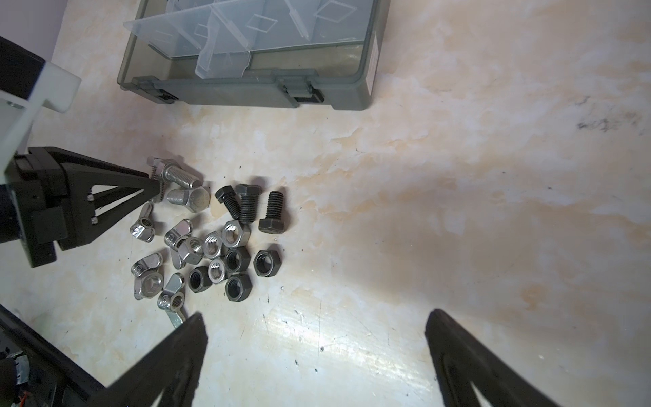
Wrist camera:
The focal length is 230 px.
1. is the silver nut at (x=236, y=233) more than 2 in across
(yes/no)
No
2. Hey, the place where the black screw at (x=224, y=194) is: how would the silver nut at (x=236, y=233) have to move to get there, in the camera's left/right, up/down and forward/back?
Left: 0.4 in; up: 1.4 in; back: 0.2 in
